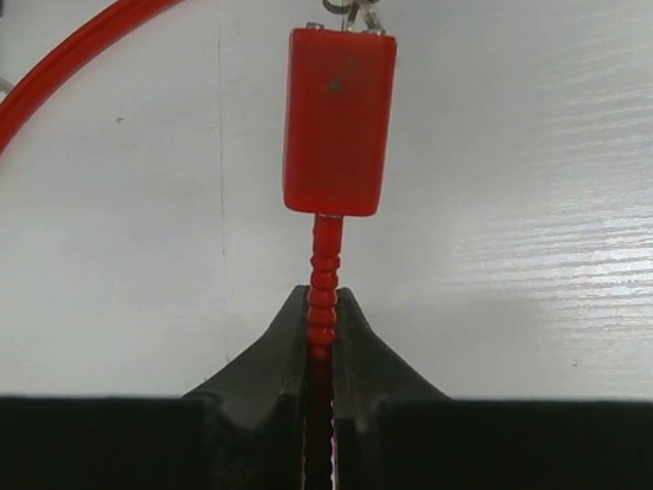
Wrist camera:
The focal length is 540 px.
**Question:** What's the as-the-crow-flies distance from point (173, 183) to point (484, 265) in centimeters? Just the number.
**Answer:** 14.0

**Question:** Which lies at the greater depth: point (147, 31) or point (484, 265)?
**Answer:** point (147, 31)

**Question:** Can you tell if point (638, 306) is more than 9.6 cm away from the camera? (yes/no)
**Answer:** Yes

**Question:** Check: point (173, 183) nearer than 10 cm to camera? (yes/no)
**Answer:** No

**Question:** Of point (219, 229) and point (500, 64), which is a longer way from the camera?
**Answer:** point (219, 229)

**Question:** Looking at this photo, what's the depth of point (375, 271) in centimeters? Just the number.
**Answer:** 20.8

